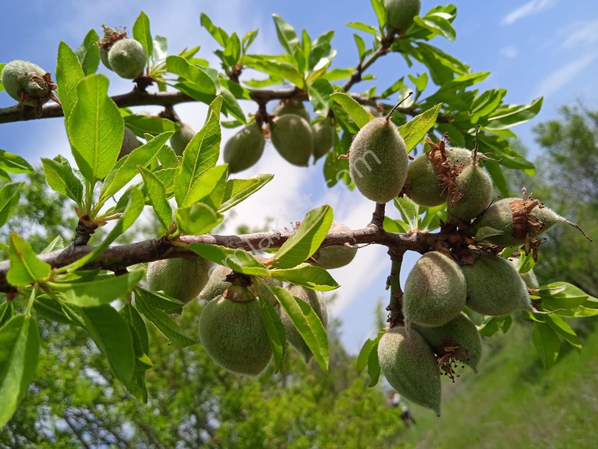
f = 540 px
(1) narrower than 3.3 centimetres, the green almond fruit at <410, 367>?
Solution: Yes
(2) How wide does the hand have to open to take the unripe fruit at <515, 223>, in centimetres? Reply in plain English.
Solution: Edge to edge, the unripe fruit at <515, 223> spans 1.5 centimetres.
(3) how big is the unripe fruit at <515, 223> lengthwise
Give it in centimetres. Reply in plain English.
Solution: The span of the unripe fruit at <515, 223> along its longest direction is 3.3 centimetres.
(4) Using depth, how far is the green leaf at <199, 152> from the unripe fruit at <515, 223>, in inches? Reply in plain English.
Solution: The unripe fruit at <515, 223> lies at a distance from the green leaf at <199, 152> of about 3.9 inches.
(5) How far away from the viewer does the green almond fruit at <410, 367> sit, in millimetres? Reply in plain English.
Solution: The green almond fruit at <410, 367> lies at roughly 165 millimetres from the camera.
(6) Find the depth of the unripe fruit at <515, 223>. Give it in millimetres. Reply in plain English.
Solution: The unripe fruit at <515, 223> has a depth from the camera of 165 millimetres.
